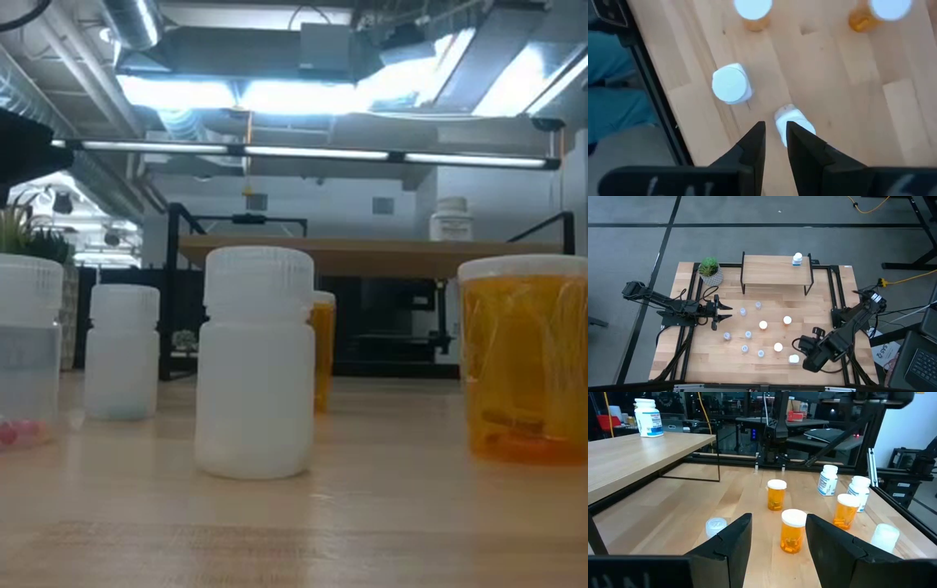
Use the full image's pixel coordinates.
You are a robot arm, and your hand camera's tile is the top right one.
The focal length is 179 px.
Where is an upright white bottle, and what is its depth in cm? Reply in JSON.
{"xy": [731, 83], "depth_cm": 19.6}
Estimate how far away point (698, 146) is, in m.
0.293
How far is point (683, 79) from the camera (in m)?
0.281
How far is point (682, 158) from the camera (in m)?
0.291
